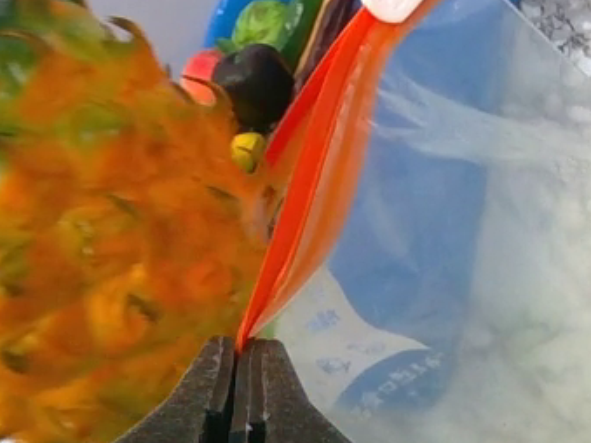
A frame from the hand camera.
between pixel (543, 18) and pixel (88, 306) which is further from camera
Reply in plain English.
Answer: Pixel (543, 18) sits farther back.
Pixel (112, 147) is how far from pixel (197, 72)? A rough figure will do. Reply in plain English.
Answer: Estimated: 503 mm.
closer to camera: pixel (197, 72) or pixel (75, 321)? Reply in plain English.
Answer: Pixel (75, 321) sits closer.
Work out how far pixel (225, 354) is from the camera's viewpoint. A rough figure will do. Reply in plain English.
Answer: About 129 mm from the camera.
